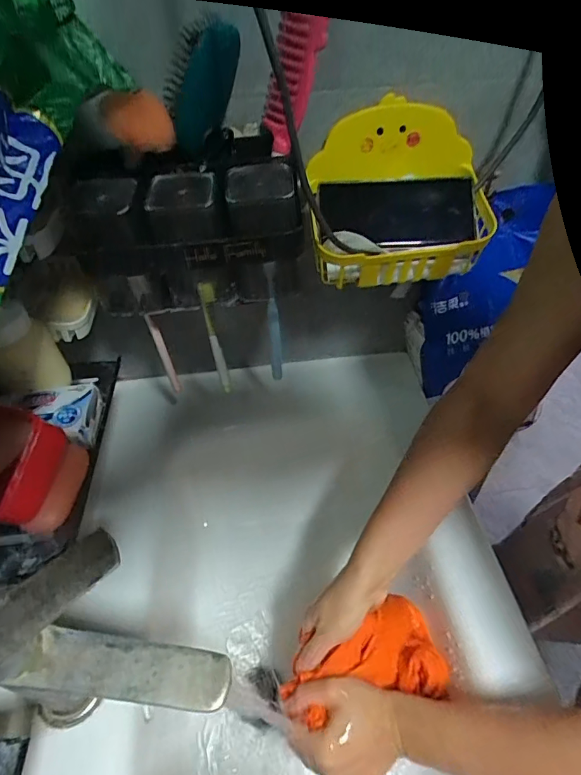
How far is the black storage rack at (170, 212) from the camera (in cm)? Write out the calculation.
Opposite edges: (66, 225), (304, 225)
True size ~ 24.2 cm
Size in the image = 304 - 66 = 238 px
Focal length ~ 440 px
Distance = focal length * true size / size in the image = 440 * 24.2 / 238 = 44.7 cm
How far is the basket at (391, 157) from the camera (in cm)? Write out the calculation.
Opposite edges: (388, 93), (388, 285)
True size ~ 20.4 cm
Size in the image = 285 - 93 = 192 px
Distance = focal length * true size / size in the image = 440 * 20.4 / 192 = 46.8 cm
